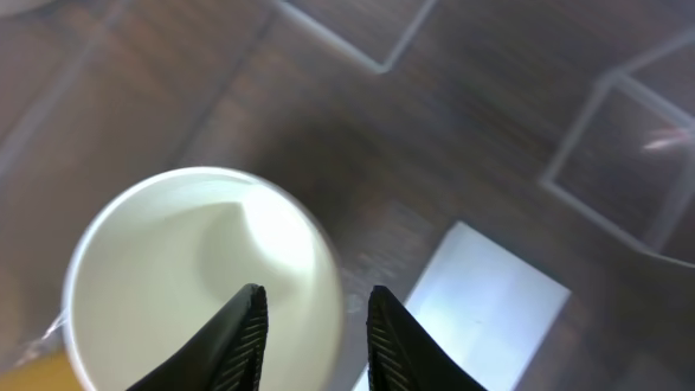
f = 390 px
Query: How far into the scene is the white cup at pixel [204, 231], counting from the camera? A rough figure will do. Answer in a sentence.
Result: It's 0.18 meters away.
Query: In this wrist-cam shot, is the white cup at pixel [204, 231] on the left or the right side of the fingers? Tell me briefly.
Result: Left, judging by the image.
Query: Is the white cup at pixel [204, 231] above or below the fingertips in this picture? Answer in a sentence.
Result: The white cup at pixel [204, 231] appears above the fingertips in the picture.
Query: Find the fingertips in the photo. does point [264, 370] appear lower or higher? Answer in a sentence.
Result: In the photo, point [264, 370] appears lower than the fingertips.
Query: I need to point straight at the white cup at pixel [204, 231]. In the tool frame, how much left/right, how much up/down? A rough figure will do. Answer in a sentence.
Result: Move the gripper 0.05 meters to the left and 0.03 meters down.
